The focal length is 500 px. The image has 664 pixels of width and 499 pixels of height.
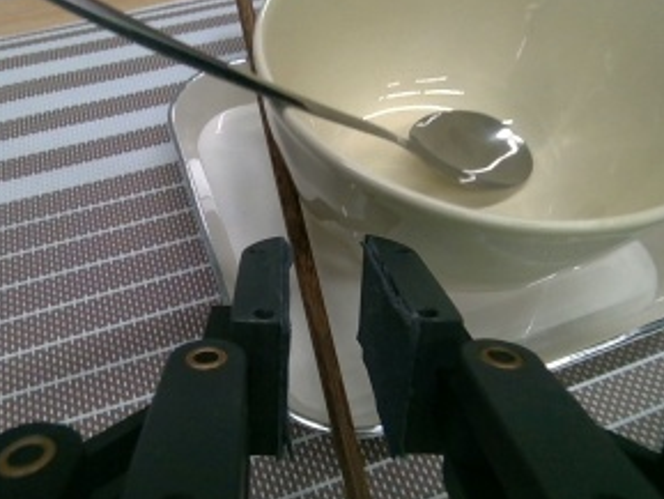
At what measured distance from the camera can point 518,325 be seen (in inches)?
6.37

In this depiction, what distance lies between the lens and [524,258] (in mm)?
113

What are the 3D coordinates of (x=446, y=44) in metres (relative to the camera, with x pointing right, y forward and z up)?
(0.040, 0.179, 0.072)

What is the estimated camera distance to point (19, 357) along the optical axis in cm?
14.0

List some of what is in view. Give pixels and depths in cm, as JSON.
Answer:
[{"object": "thin brown chopstick", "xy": [292, 217], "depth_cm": 14.8}, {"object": "small square white plate", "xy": [240, 157], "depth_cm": 19.1}, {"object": "metal spoon", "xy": [465, 148], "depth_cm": 18.2}]

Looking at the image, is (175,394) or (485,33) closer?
(175,394)

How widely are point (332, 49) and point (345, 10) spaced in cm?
1.3

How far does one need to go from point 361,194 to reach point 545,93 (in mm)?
109

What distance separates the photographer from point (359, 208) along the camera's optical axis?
0.360 ft

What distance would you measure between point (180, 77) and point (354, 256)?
11.9cm

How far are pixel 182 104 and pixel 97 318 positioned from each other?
88mm

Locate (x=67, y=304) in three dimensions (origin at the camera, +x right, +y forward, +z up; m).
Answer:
(-0.085, 0.151, -0.018)

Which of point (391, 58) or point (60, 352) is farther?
point (391, 58)

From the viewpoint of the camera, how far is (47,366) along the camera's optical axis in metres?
0.140

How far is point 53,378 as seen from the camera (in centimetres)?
13.8

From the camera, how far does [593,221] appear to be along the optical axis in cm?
10.0

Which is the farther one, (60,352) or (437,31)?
(437,31)

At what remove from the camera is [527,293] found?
168 millimetres
